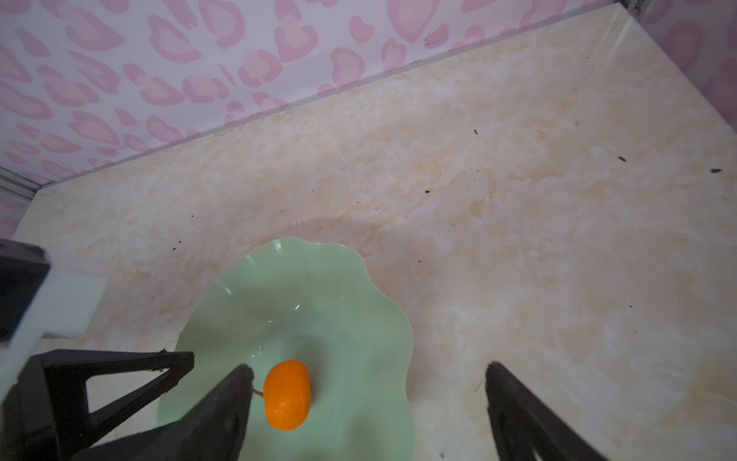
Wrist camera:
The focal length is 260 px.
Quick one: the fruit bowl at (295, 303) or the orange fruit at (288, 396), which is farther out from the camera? The fruit bowl
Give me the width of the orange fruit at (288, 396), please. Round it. Roughly 4 centimetres
